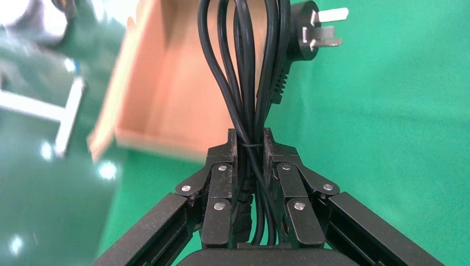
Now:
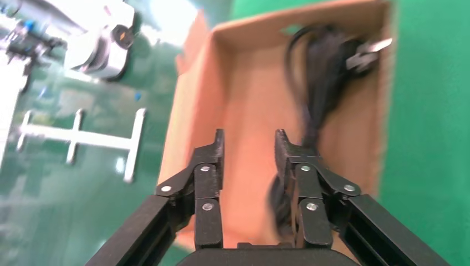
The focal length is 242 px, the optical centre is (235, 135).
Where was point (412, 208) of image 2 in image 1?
[278, 129]
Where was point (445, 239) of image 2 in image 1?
[292, 145]
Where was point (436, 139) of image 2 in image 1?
[296, 86]
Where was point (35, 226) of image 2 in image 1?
out of view
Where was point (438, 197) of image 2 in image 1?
[292, 121]
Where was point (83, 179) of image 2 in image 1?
[1, 152]
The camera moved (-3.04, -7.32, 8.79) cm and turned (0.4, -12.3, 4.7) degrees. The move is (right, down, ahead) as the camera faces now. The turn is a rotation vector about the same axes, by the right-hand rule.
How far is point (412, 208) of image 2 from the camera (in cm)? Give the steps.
In image 1: (278, 129)
Lens distortion: small
Corrected for the turn = (278, 129) rotated by (-0.4, 12.3, -4.7) degrees = (334, 124)
Shift in y = 124 − 208 = -84 px
Pixels from centre = 124 − 135 = -11 px
Depth = (focal length × move down − pixels from centre × move ahead) / shift = (242 × (-7.32) − (-11) × 8.79) / (-84) = (-1771.44 − (-96.69)) / (-84) = -1674.75 / (-84) = 19.9 cm
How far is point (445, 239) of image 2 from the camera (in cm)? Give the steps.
In image 1: (292, 145)
Lens distortion: small
Corrected for the turn = (292, 145) rotated by (-0.4, 12.3, -4.7) degrees = (351, 140)
Shift in y = 140 − 239 = -99 px
Pixels from centre = 140 − 135 = 5 px
Depth = (focal length × move down − pixels from centre × move ahead) / shift = (242 × (-7.32) − 5 × 8.79) / (-99) = (-1771.44 − 43.95) / (-99) = -1815.39 / (-99) = 18.3 cm
